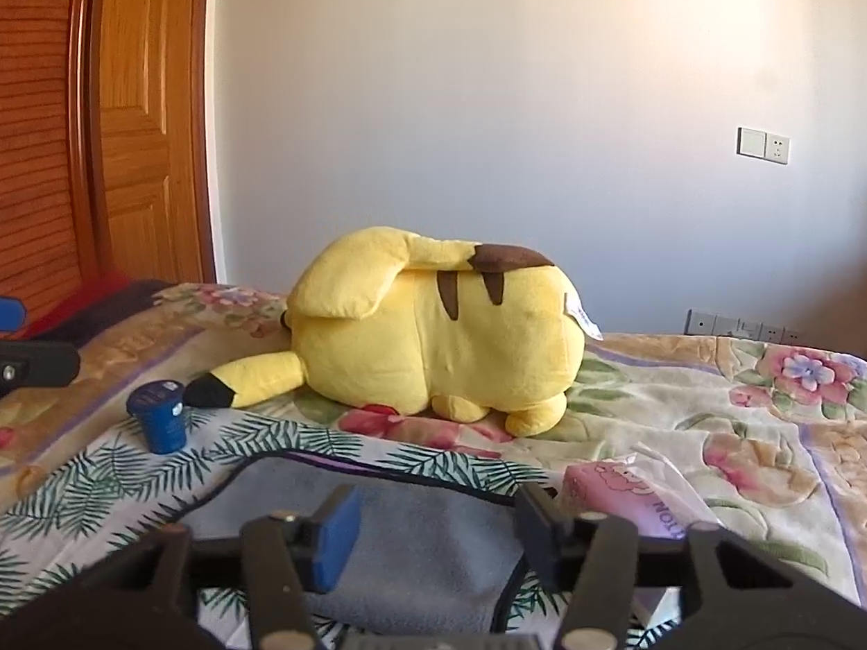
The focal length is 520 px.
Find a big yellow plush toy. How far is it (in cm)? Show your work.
Location: (409, 323)
Opposite edges: (381, 404), (398, 229)
Size in pixels = √((398 − 381)² + (404 − 229)²) = 176 px
Real size ≈ 22.1 cm
Depth = focal length × real size / size in pixels = 520 × 22.1 / 176 = 65.3 cm
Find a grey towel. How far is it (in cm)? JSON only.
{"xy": [436, 555], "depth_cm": 39.2}
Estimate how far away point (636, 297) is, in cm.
152.3
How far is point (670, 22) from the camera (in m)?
1.133
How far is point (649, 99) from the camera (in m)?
1.258
